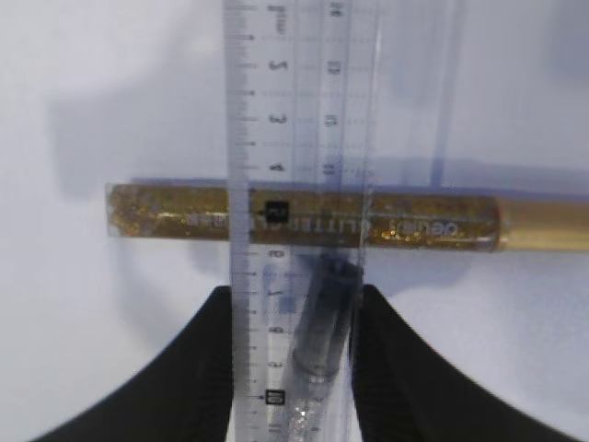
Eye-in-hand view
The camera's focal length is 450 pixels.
### How far is it from the gold glitter glue tube at 304,214 over to the silver glitter glue tube at 322,331? Give it in cm. A rough figure will do.
Approx. 3cm.

### Give the depth of the gold glitter glue tube at 304,214 relative to the camera. Give it in cm. A rough figure will do.
Approx. 10cm.

### is the silver glitter glue tube at 322,331 closer than 20cm to the camera
Yes.

### Estimate depth: the point at 95,409. Give it in cm. A rough figure will do.
Approx. 7cm.

### Checking: how far is the point at 95,409 from the point at 163,378? Give it in cm. A rough figure will do.
Approx. 1cm.

### Can you tell me which is farther away, the point at 268,283 or the point at 116,259?
The point at 116,259.

